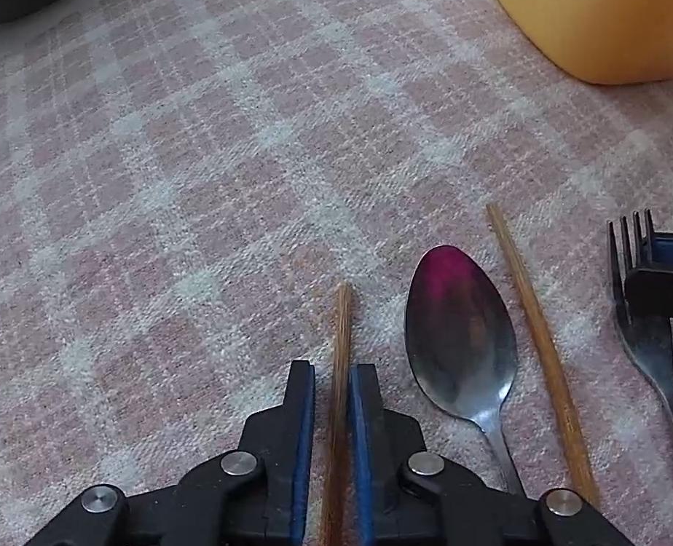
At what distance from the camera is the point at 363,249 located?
144 millimetres

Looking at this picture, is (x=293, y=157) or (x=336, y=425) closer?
(x=336, y=425)

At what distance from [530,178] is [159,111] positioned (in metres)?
0.147

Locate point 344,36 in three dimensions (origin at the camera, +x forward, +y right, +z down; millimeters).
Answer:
(179, 4, -104)

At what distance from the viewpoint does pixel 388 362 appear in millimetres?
131

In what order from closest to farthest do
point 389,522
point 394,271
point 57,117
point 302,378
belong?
point 389,522
point 302,378
point 394,271
point 57,117

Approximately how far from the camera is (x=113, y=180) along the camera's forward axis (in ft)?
0.495

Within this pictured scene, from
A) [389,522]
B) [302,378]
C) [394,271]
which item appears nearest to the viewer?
[389,522]

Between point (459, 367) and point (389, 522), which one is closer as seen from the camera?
point (389, 522)

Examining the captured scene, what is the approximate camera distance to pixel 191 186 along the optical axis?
150mm

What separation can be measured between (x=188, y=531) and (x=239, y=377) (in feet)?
0.224

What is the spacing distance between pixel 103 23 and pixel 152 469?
8.32 inches

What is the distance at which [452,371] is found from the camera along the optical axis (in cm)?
12.6

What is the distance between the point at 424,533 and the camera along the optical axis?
68mm

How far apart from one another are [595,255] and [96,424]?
180mm

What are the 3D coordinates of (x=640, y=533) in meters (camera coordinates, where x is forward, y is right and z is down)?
(0.110, 0.106, 0.092)

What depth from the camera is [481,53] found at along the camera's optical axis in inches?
7.04

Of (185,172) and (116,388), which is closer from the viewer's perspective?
(116,388)

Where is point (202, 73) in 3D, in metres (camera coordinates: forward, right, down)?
(0.170, -0.056, -0.084)

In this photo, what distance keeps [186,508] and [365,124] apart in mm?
140

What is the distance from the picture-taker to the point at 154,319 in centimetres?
13.3

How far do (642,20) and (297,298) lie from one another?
17.8 cm

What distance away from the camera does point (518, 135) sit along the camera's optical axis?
6.39 inches
